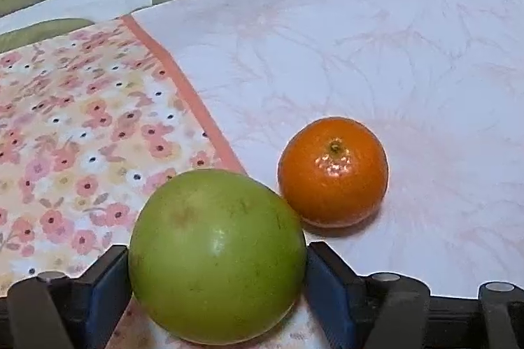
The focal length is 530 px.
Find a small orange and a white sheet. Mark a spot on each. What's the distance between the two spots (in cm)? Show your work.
Small orange: pixel (334, 172), depth ≈ 16.1 cm
White sheet: pixel (395, 43), depth ≈ 22.3 cm
Gap in the image plane ≈ 6.9 cm
Depth gap = 22.3 − 16.1 = 6.2 cm
Straight-line distance = √(gap in the image plane² + depth gap²) = √(6.9² + 6.2²) = 9.3 cm
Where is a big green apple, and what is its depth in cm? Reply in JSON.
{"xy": [218, 257], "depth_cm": 12.9}
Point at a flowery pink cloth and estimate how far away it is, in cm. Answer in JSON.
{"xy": [52, 154], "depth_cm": 20.5}
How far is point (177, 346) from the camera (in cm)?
16.1
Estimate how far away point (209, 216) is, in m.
0.13
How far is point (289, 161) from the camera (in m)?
0.17
